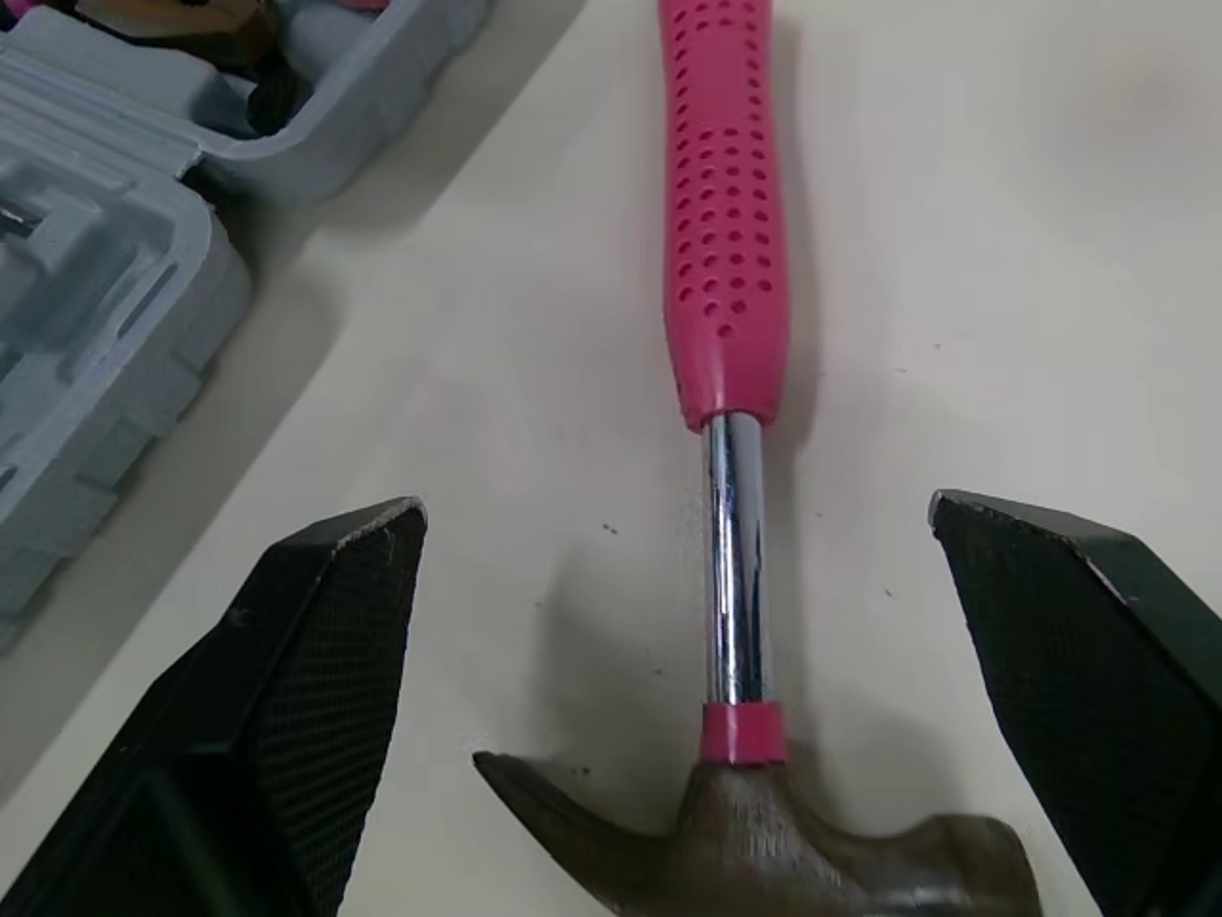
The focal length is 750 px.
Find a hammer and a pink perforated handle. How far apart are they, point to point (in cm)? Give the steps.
Hammer: at (749, 851), depth ≈ 10.2 cm
Pink perforated handle: at (728, 277), depth ≈ 12.6 cm
Offset in the image plane ≈ 8.4 cm
Depth offset = 12.6 - 10.2 = 2.4 cm
Straight-line distance = sqrt(offset in the image plane^2 + depth offset^2) = sqrt(8.4^2 + 2.4^2) = 8.7 cm
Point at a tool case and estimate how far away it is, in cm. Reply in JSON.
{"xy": [125, 287], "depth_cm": 14.2}
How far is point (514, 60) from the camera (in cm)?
16.2
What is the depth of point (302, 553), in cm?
7.2
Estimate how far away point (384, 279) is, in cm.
14.7
